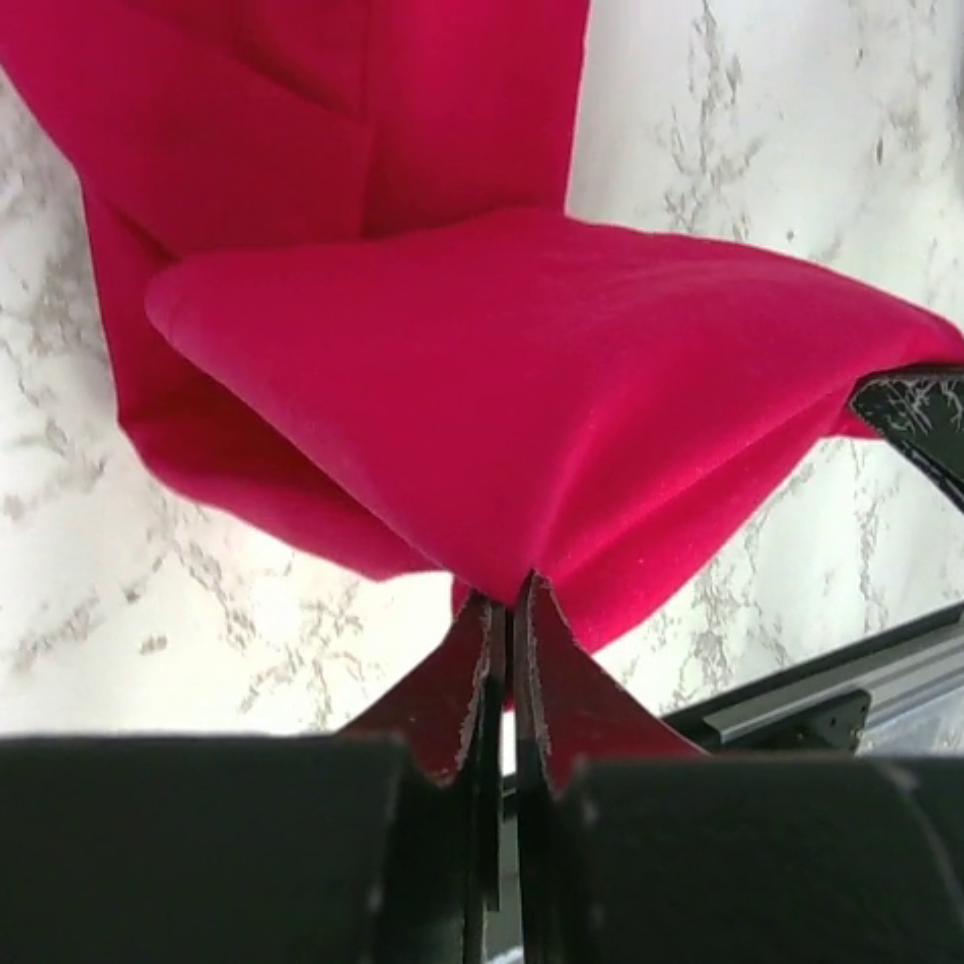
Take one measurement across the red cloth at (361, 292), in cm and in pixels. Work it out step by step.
Physical size ≈ 22.4 cm
Opposite edges: (182, 494), (583, 45)
Size in the image = √((583 − 182)² + (494 − 45)²) = 602 px
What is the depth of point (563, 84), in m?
0.30
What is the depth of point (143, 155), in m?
0.25
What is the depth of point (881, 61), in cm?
42.9
